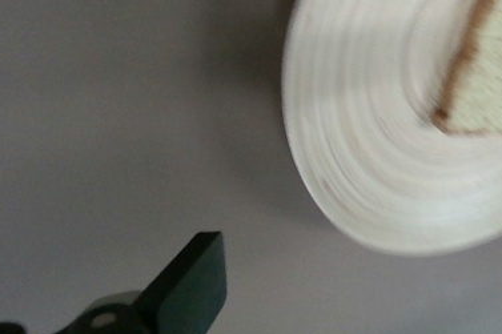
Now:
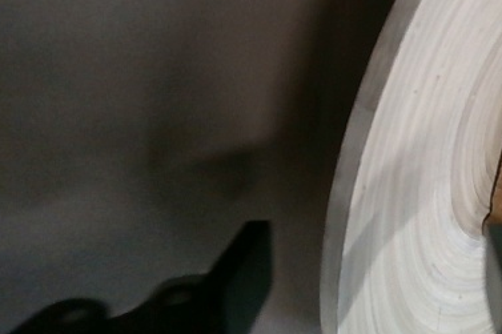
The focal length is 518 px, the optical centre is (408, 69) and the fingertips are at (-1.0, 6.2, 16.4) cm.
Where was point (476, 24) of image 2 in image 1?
out of view
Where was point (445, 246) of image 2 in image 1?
[394, 112]
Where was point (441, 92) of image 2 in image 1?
out of view
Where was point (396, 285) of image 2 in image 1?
[348, 123]
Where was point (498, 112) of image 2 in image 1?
[446, 31]
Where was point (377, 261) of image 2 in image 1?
[328, 99]
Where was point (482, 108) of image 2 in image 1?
[430, 23]
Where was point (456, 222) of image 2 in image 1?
[405, 99]
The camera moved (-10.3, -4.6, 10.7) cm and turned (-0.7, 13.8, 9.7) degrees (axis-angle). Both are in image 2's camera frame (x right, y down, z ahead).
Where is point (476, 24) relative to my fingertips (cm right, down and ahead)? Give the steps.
Same point in image 1: out of view, so can't triangulate
Depth by eye ≈ 18.4 cm
Right of the camera = (x - centre x) · depth / focal length = (476 - 408) · 18.4 / 518 = 2.4 cm
Down from the camera = (y - centre y) · depth / focal length = (24 - 69) · 18.4 / 518 = -1.6 cm
From the fingertips = (right, down, depth) - fingertips = (2.4, -1.6, 18.4) - (-1.0, 6.2, 16.4) = (3.4, -7.8, 2.0) cm
Between the fingers? no
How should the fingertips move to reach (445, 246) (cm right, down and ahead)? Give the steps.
Same point in image 1: (394, 112)
Lens distortion: small
With the camera's turn undone = (394, 112) rotated by (0.7, -13.8, -9.7) degrees = (274, 120)
Shift in x = 274 - 445 = -171 px
Pixels from centre = 274 - 408 = -134 px
Depth = (focal length · move right - pixels from centre · move ahead) / shift = (518 · (-10.3) - (-134) · 10.7) / (-171) = (-5335.4 - (-1433.8)) / (-171) = -3901.6 / (-171) = 22.8 cm
Right of the camera = (x - centre x) · depth / focal length = (445 - 408) · 22.8 / 518 = 1.6 cm
Down from the camera = (y - centre y) · depth / focal length = (246 - 69) · 22.8 / 518 = 7.8 cm
From the fingertips = (right, down, depth) - fingertips = (1.6, 7.8, 22.8) - (-1.0, 6.2, 16.4) = (2.6, 1.6, 6.4) cm
Between the fingers? no
